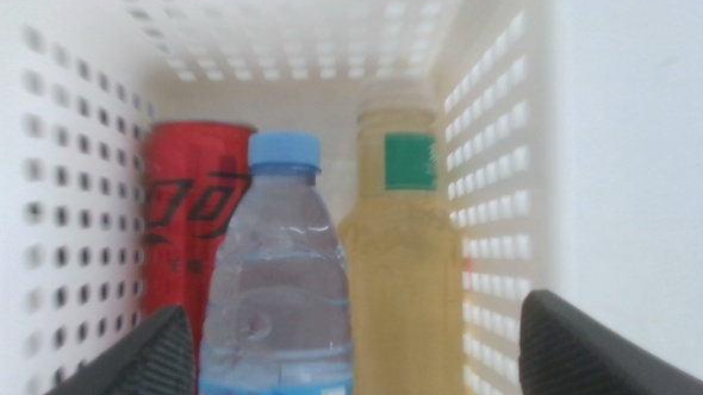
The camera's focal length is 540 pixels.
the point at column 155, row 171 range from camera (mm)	268
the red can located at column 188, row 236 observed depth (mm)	257
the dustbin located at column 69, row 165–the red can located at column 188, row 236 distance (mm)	62
